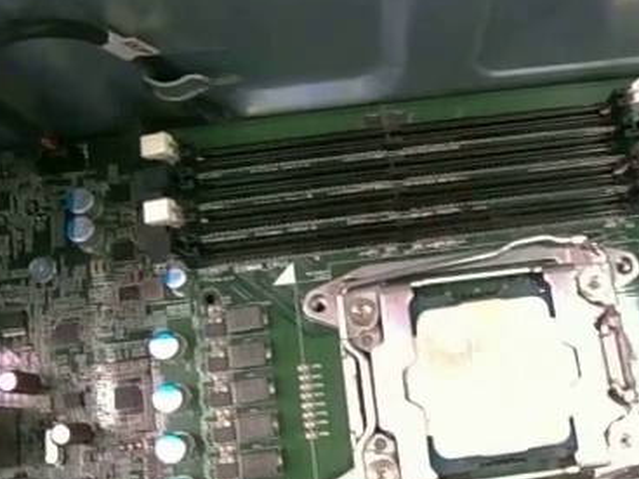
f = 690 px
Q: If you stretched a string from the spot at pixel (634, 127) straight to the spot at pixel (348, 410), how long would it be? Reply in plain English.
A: Going straight from the spot at pixel (634, 127) to the spot at pixel (348, 410) covers 0.121 m.
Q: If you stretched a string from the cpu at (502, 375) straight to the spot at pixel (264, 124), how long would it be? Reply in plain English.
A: Going straight from the cpu at (502, 375) to the spot at pixel (264, 124) covers 0.107 m.
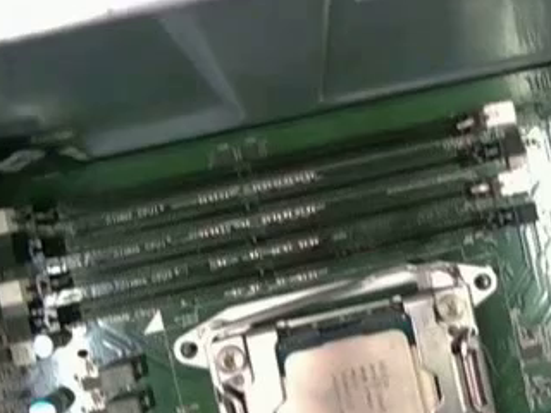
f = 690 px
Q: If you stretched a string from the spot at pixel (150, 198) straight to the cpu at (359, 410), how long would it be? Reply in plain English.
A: Going straight from the spot at pixel (150, 198) to the cpu at (359, 410) covers 0.090 m.
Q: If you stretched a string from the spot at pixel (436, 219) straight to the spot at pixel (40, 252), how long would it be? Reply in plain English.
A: Going straight from the spot at pixel (436, 219) to the spot at pixel (40, 252) covers 0.119 m.
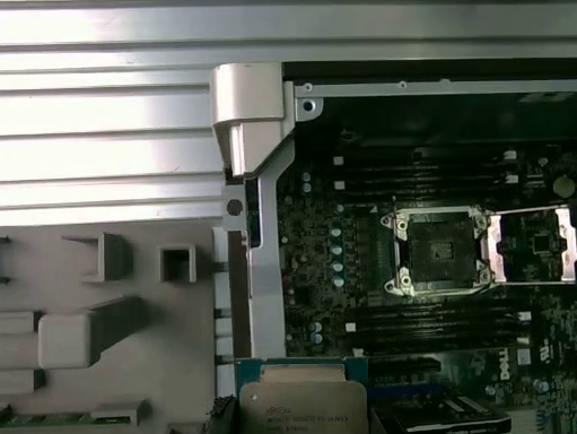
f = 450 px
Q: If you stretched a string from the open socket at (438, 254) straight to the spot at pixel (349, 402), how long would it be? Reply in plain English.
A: Going straight from the open socket at (438, 254) to the spot at pixel (349, 402) covers 0.262 m.
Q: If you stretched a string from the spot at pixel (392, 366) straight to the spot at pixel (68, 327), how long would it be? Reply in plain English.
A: Going straight from the spot at pixel (392, 366) to the spot at pixel (68, 327) covers 0.256 m.
